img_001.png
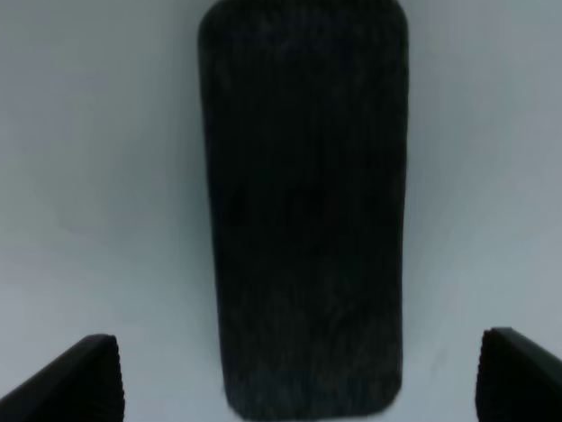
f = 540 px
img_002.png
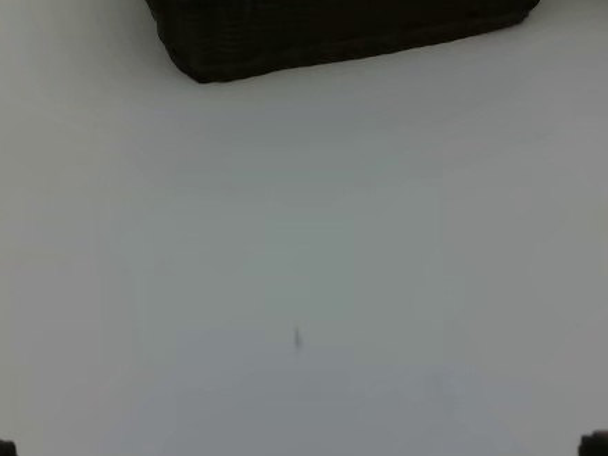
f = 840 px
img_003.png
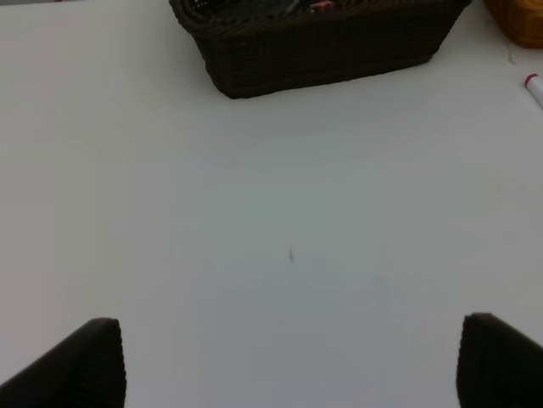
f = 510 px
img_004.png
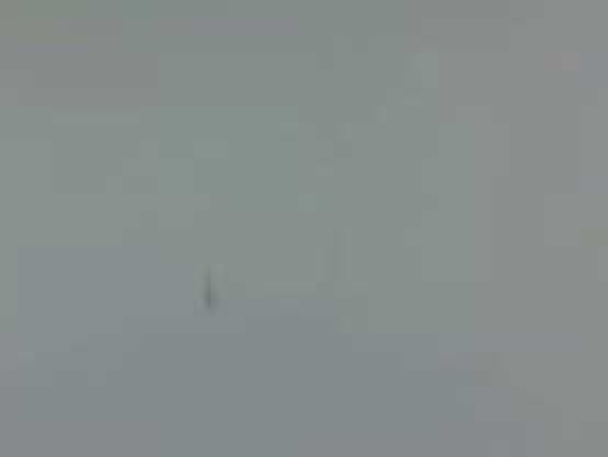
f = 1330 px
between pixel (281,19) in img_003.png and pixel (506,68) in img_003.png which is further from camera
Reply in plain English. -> Pixel (506,68) in img_003.png is further.
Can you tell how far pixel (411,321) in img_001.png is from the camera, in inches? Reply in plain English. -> I'd estimate 6.8 inches.
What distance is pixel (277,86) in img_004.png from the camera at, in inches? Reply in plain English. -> The depth is 18.0 inches.
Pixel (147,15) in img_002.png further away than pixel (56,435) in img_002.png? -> yes
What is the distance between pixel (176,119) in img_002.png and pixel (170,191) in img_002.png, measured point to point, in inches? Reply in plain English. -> Around 2.3 inches, point to point.
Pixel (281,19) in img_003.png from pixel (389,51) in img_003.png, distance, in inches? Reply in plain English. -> Estimated: 4.9 inches.
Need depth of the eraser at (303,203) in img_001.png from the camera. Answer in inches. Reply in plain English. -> About 5.6 inches.
